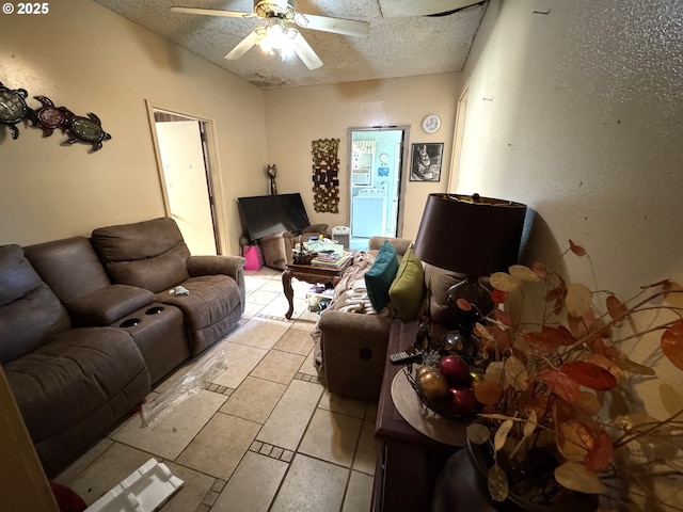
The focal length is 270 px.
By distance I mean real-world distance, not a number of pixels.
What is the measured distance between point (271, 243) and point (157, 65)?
220 centimetres

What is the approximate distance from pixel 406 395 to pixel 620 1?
3.81ft

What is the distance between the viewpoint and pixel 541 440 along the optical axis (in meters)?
0.48

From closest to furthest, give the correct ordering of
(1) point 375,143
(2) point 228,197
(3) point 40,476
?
1. (3) point 40,476
2. (2) point 228,197
3. (1) point 375,143

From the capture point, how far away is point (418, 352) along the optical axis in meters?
1.15

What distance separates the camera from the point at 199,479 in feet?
4.05

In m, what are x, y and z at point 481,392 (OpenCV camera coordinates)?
(0.25, 0.25, 0.48)

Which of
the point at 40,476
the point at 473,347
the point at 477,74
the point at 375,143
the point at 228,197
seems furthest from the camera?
the point at 375,143

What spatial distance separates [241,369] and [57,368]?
957mm

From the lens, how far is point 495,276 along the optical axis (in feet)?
1.76

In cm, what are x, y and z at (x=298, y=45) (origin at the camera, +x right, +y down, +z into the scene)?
(-33, -161, 204)

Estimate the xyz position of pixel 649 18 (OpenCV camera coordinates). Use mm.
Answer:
(564, -435, 488)

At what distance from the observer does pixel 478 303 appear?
3.50 ft

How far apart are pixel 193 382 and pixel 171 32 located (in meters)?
3.02

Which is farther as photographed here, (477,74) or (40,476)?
(477,74)

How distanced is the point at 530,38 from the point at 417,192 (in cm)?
283

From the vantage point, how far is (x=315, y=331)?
1885mm

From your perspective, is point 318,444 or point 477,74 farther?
point 477,74

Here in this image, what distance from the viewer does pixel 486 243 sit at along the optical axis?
0.88 m

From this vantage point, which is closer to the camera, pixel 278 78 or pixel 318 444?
pixel 318 444

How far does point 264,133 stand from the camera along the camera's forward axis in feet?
14.0

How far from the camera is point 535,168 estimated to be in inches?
38.5

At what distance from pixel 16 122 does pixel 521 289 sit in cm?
290
